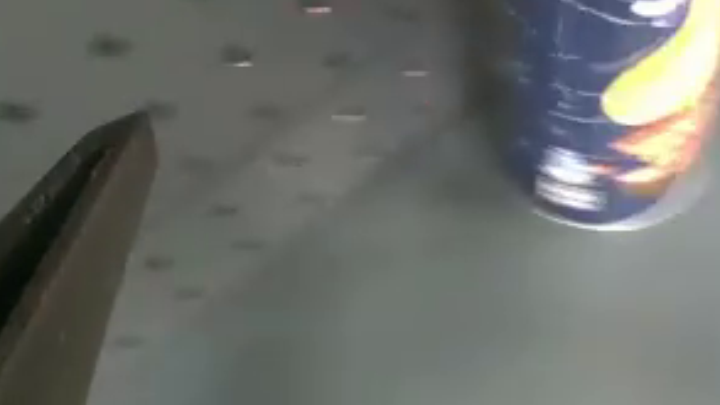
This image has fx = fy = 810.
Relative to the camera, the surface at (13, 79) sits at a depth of seven inches.
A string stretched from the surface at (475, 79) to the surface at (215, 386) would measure five inches.
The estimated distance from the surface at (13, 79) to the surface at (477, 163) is six inches.
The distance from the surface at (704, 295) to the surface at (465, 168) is three inches.
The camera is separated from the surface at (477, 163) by eleven inches.
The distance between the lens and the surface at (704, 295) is ten inches.
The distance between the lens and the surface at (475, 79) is eleven inches.
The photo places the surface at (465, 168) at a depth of eleven inches.
